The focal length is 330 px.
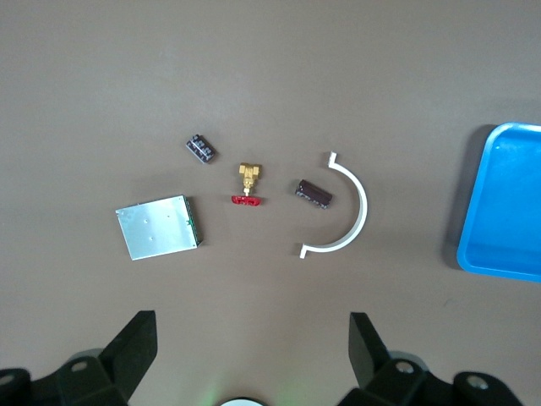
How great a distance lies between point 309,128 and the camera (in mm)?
575

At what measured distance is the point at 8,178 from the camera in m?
0.625

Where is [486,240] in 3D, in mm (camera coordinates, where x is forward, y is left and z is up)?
(596, -391, -62)

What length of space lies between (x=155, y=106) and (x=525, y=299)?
0.776 m

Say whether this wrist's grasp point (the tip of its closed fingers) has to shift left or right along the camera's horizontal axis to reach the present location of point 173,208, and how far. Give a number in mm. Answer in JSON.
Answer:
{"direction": "left", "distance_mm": 165}

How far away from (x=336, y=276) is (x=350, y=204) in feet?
0.466

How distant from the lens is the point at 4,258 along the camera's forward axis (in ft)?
2.166

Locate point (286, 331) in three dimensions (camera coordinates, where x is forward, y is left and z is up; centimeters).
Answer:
(65.9, -2.6, -25.1)

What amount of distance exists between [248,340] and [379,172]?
1.380 feet

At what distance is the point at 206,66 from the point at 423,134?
393 mm

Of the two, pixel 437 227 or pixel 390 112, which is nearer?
pixel 390 112

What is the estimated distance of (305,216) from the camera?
608mm

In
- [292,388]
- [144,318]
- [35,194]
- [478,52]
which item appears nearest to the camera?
[144,318]

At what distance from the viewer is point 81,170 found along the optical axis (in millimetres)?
614

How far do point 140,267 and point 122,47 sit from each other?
15.97 inches

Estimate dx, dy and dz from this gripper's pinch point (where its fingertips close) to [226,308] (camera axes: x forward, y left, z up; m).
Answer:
(0.492, 0.082, -0.141)

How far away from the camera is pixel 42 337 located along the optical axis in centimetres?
69.3

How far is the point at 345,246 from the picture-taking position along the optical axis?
0.616m

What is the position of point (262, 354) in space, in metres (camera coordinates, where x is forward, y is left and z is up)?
(0.674, 0.022, -0.306)

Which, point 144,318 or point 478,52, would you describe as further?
point 478,52

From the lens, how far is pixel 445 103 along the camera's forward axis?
0.553 meters

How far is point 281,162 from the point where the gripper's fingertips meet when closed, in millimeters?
449

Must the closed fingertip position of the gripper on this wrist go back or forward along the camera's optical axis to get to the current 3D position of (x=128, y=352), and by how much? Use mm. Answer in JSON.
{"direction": "back", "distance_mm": 42}

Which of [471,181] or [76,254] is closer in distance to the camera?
[471,181]

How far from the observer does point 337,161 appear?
1.914 feet

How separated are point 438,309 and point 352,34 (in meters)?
0.529

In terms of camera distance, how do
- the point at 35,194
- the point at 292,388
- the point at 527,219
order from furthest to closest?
the point at 292,388 > the point at 35,194 > the point at 527,219
